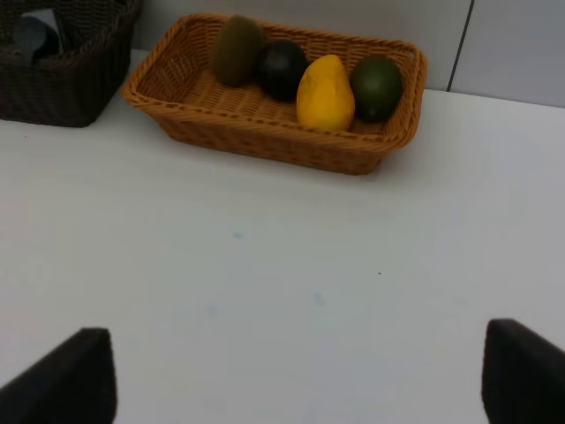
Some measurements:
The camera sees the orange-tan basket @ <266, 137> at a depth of 543 millimetres.
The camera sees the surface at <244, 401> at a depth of 402 millimetres.
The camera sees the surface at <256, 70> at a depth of 624 millimetres.
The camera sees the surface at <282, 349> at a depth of 432 millimetres.
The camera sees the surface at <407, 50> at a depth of 634 millimetres.
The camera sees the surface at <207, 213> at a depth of 533 millimetres.
